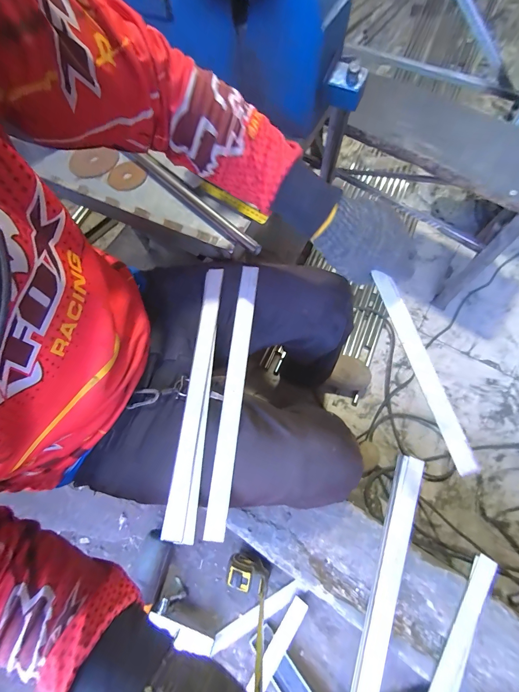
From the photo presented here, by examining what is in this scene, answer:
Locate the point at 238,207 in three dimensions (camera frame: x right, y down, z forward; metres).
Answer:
(-0.037, -0.245, 0.507)

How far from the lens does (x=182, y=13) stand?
41.5 cm

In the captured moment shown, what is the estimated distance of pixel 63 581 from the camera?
11.48 inches

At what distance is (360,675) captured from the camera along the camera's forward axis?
1.300ft

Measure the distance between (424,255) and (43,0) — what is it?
116.2cm

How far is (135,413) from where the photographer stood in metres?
0.377

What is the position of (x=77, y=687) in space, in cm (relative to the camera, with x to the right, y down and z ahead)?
(-15.7, 29.5, 24.7)

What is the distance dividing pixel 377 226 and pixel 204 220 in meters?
0.294

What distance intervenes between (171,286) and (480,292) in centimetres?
107.4

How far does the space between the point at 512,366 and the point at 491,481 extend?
1.185 ft

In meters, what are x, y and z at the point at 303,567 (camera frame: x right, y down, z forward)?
(0.070, 0.351, 0.454)

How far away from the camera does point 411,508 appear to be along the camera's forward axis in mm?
454

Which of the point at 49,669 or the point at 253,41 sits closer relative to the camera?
the point at 49,669

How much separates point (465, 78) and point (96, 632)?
1707mm

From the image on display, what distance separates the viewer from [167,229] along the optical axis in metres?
0.506

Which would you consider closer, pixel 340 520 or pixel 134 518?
pixel 340 520

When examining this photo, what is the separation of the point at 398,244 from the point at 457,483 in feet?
2.597

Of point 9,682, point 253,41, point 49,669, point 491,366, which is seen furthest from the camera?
point 491,366

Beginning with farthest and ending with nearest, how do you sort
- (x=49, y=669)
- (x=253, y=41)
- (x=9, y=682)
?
(x=9, y=682) > (x=253, y=41) > (x=49, y=669)

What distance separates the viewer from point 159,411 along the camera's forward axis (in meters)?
0.394

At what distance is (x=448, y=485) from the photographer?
804 mm

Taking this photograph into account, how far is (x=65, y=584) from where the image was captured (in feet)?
0.953
